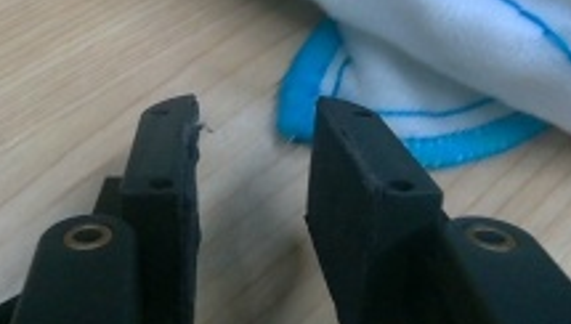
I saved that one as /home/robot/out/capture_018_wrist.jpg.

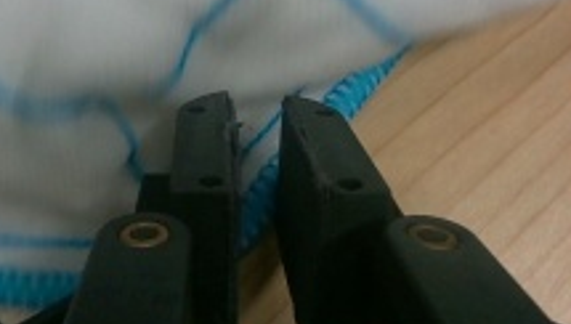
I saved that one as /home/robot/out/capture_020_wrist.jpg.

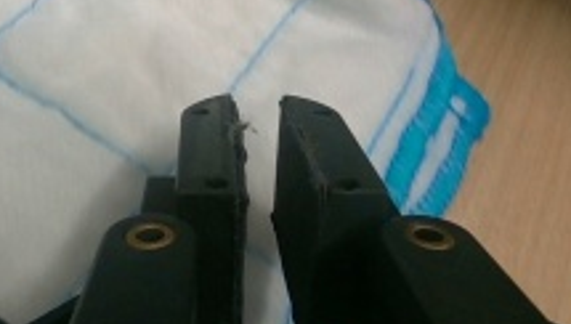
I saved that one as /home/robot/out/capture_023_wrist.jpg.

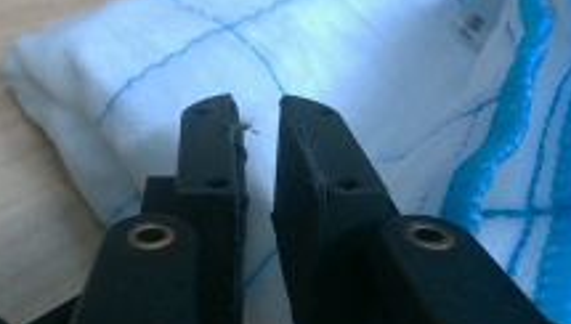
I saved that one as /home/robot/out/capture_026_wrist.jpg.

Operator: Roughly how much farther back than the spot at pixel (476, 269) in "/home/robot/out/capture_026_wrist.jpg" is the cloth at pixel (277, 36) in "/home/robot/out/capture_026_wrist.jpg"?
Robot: 7.5 cm
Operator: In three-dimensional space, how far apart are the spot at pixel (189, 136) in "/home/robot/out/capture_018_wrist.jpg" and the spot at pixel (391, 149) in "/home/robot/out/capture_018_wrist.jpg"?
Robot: 2.9 cm
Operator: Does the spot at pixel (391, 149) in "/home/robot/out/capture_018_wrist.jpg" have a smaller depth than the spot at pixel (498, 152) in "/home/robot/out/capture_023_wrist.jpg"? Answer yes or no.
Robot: Yes
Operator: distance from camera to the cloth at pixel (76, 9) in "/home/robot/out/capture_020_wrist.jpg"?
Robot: 8.8 cm
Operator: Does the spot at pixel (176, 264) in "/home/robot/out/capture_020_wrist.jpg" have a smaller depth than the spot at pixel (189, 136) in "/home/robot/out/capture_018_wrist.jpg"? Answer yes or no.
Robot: Yes
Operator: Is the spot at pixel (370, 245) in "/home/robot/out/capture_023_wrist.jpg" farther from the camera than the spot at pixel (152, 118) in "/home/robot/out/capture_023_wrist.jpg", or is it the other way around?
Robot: The spot at pixel (152, 118) in "/home/robot/out/capture_023_wrist.jpg"
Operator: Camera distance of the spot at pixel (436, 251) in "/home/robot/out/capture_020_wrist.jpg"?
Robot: 7.0 cm
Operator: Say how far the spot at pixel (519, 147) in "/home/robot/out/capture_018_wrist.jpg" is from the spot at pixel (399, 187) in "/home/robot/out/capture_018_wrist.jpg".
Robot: 6.8 cm
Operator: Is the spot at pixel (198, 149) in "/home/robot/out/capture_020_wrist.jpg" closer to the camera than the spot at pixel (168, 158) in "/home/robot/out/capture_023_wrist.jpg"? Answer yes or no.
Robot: Yes
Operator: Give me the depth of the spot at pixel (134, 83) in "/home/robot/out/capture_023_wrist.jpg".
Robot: 12.8 cm
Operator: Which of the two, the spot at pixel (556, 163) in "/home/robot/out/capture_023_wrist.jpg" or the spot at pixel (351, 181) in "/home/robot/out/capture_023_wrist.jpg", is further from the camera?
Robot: The spot at pixel (556, 163) in "/home/robot/out/capture_023_wrist.jpg"
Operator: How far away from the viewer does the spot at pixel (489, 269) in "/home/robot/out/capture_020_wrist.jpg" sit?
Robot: 6.8 cm
